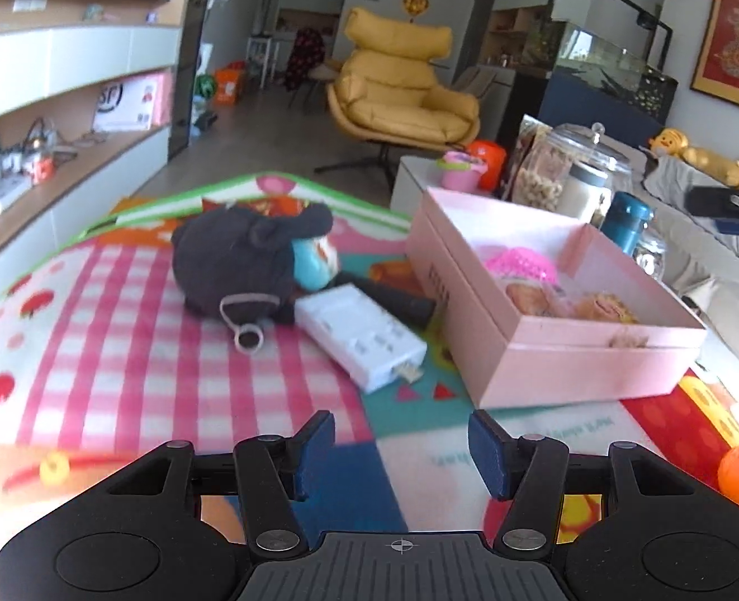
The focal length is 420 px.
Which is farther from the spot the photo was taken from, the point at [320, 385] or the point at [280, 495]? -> the point at [320, 385]
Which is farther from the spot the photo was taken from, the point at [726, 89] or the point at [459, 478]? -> the point at [726, 89]
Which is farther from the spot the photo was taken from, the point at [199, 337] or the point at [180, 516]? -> the point at [199, 337]
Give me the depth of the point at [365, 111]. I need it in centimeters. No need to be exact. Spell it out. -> one hundred seventy-two centimetres
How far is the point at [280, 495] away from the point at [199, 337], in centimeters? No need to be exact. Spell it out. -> nineteen centimetres
